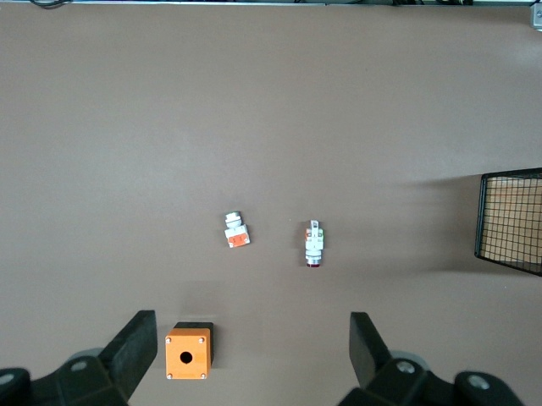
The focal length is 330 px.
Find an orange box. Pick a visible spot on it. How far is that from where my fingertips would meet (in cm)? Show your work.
Where the fingertips would meet: at (253, 330), depth ≈ 16.4 cm
Orange box: at (189, 342), depth ≈ 56.5 cm
Ahead = object depth − fingertip depth = 56.5 − 16.4 = 40.1 cm
Right of the fingertips ≈ -13.6 cm
Down from the fingertips ≈ 17.4 cm
Straight-line distance = √(ahead² + right² + down²) = √(40.1² + (-13.6)² + 17.4²) = 45.8 cm
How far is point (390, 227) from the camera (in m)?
0.616
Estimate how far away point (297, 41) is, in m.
0.604
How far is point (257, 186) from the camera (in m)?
0.616
